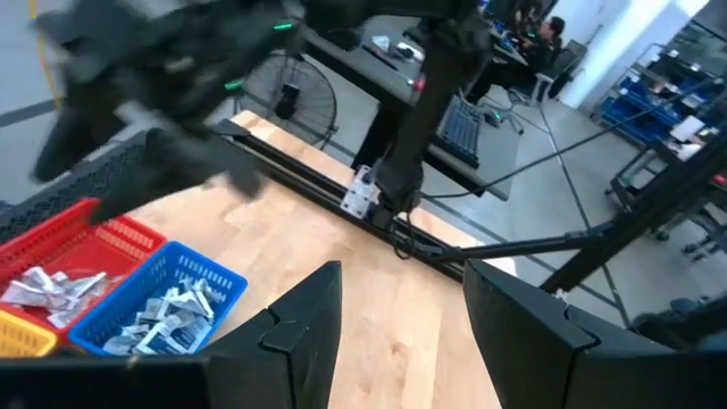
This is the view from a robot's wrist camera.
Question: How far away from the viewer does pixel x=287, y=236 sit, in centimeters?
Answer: 63.4 cm or so.

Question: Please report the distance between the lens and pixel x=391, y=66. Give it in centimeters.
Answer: That's 110.5 cm.

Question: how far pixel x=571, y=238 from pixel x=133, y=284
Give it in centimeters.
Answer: Close to 66.1 cm.

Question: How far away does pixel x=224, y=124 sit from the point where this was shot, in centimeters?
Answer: It's roughly 74.6 cm from the lens.

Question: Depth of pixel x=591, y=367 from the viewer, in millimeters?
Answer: Around 54 mm.

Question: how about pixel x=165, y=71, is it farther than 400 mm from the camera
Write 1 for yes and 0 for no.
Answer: 0

